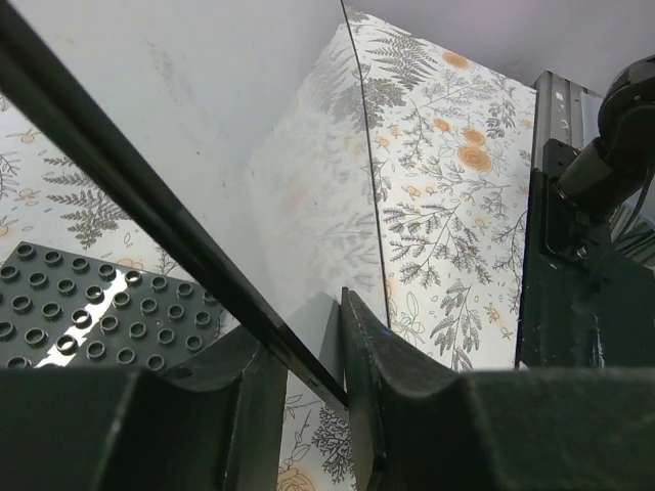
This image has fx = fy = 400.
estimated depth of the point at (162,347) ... 23cm
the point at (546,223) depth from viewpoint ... 39cm
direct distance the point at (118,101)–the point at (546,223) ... 41cm
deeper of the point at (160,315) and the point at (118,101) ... the point at (160,315)
